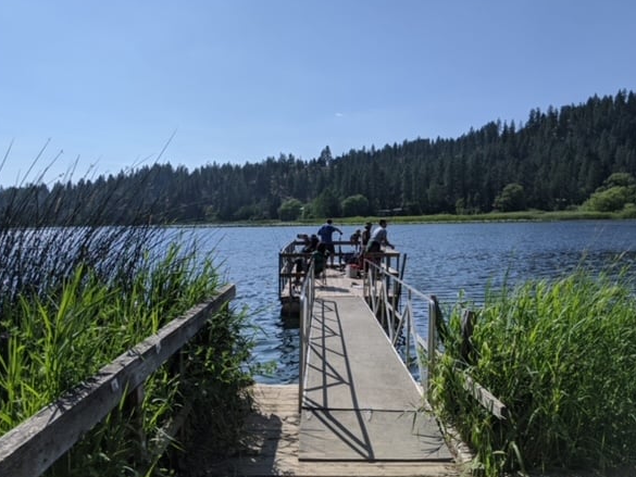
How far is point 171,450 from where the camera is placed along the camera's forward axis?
10.9 feet

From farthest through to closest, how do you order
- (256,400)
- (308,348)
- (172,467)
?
1. (308,348)
2. (256,400)
3. (172,467)

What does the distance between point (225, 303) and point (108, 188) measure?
160 centimetres

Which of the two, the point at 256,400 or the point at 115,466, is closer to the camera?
the point at 115,466

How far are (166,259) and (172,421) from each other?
1.44 metres

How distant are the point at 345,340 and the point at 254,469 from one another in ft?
13.6

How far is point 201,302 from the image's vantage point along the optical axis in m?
3.94

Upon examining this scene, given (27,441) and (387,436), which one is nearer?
(27,441)

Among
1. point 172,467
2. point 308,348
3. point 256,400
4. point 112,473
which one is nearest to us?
point 112,473

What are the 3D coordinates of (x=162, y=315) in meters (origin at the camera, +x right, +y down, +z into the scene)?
(-1.14, 0.57, 3.66)

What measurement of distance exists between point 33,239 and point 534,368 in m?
4.07

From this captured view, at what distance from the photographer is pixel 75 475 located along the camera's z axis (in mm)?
1991

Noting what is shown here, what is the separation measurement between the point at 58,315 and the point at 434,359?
140 inches

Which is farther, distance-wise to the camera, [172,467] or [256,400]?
[256,400]

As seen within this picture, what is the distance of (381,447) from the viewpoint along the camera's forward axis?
4144 mm

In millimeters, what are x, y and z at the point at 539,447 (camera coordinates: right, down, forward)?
(1617, 1522, 3647)

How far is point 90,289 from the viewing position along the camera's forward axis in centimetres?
271

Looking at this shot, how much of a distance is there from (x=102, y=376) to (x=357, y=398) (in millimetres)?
3528

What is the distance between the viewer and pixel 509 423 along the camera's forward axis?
143 inches

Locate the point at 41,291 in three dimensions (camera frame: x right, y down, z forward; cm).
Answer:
(-213, 41, 384)

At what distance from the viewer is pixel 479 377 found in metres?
3.93

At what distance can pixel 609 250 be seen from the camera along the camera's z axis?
3658 centimetres

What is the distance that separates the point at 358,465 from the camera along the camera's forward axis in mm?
3841
